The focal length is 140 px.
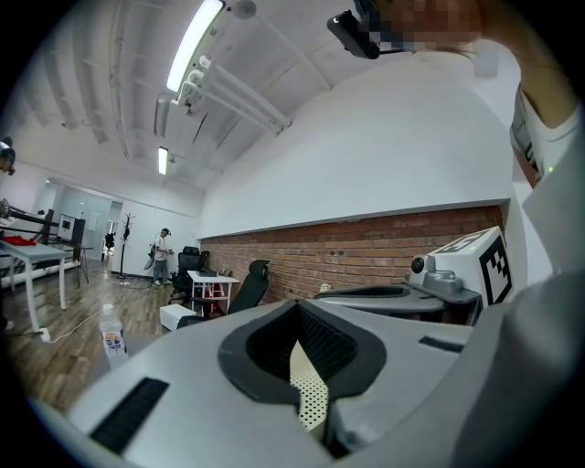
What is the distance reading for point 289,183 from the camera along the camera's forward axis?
51.81 inches

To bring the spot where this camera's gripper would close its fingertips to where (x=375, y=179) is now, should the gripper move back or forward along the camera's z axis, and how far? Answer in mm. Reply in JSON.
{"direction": "forward", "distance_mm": 660}

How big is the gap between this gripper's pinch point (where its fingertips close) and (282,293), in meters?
1.28

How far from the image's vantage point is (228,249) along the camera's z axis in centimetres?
230.0

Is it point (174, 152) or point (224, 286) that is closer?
point (224, 286)

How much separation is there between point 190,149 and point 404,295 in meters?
3.93

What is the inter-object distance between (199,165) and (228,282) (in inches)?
119.19

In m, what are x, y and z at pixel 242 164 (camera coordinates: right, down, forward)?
(-0.946, -1.278, 2.342)

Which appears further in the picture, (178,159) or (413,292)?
(178,159)

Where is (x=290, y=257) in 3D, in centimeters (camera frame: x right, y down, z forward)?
(-3.0, 23.9, 130.1)

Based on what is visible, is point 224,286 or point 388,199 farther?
point 224,286

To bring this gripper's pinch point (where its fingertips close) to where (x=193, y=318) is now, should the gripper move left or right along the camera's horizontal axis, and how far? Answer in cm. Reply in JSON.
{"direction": "left", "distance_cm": 95.3}

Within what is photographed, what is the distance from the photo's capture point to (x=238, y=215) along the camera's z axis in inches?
77.32

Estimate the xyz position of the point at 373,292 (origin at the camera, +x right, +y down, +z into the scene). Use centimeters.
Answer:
(8.9, 6.6, 13.4)

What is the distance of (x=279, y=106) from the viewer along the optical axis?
5.201ft

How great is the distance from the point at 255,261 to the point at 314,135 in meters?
1.41

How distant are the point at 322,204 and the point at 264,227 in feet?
2.27

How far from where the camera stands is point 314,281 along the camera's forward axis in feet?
3.52

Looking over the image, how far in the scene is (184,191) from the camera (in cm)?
379.8

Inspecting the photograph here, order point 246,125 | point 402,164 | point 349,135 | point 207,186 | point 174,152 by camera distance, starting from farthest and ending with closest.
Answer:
point 207,186, point 174,152, point 246,125, point 349,135, point 402,164

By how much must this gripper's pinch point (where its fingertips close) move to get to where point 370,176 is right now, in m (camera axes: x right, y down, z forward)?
(0.493, -0.414, 0.683)

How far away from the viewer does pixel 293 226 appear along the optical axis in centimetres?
122.6

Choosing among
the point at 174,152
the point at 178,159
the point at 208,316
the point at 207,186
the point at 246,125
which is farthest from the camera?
the point at 207,186

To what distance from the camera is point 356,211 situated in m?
0.82

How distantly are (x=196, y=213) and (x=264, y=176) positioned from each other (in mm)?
3821

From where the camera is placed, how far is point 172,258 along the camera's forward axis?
3.42 metres

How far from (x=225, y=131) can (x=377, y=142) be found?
102.59 inches
